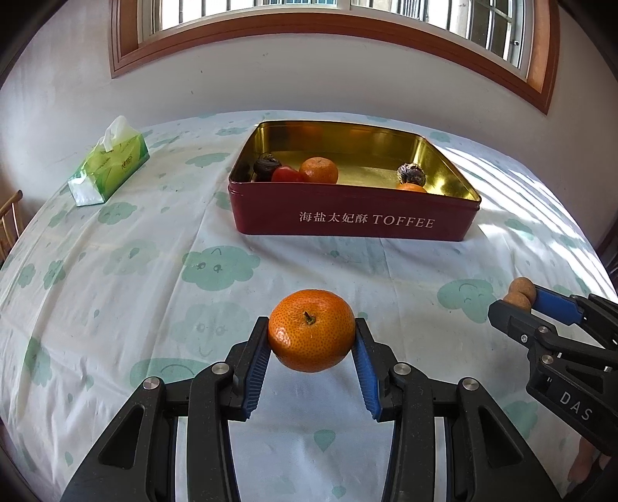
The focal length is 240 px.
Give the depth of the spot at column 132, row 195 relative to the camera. It's about 9.8 in away.
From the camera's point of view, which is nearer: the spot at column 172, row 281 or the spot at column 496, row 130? the spot at column 172, row 281
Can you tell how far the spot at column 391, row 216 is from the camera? That's 7.5 in.
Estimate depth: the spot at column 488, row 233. 9.0 in, roughly.
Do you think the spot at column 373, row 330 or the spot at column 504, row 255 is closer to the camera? The spot at column 373, row 330 is the nearer one.
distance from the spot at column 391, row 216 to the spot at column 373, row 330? It comes to 3.8 in.
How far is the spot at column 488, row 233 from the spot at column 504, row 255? Roughly 1.4 in in a straight line.
